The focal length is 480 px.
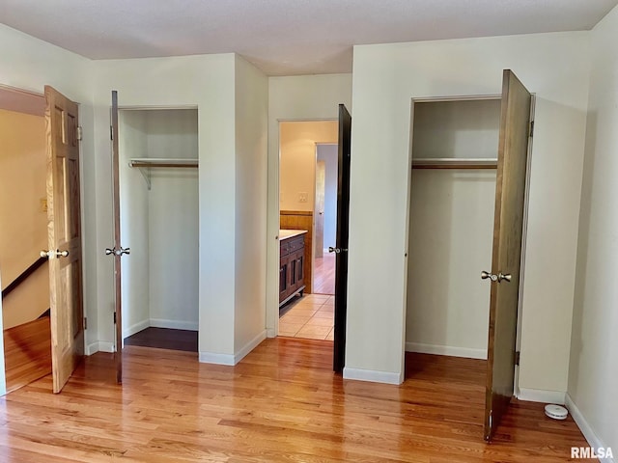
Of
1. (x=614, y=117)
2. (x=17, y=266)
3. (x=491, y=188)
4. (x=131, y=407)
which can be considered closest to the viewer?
(x=614, y=117)

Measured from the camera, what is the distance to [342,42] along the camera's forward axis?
11.1ft

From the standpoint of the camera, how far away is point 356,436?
2771mm

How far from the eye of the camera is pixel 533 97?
316cm

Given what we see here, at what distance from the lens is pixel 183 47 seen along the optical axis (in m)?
3.57

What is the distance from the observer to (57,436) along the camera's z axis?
2.72m

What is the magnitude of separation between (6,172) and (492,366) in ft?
16.1

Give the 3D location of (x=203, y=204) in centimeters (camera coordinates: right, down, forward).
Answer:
(-85, -21, 386)

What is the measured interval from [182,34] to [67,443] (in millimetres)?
2615

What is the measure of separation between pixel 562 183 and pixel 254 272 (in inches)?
99.2

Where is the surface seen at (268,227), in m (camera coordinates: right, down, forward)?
(-0.38, -0.04, 4.59)

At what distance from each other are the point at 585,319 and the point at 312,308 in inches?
131

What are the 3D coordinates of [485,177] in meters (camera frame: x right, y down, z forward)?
(1.47, -0.45, 4.02)

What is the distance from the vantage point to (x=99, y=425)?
2.85 meters

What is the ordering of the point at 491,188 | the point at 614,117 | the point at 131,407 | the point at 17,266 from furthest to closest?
1. the point at 17,266
2. the point at 491,188
3. the point at 131,407
4. the point at 614,117

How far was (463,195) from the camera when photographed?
408 centimetres

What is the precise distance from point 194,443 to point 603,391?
7.35 feet

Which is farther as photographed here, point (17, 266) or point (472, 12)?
point (17, 266)

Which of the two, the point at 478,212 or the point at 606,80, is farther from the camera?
the point at 478,212

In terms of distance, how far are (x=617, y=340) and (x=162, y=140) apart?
3.98 metres

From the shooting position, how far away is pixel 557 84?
10.2 ft

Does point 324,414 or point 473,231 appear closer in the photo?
point 324,414

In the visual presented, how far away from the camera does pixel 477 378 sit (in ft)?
12.1
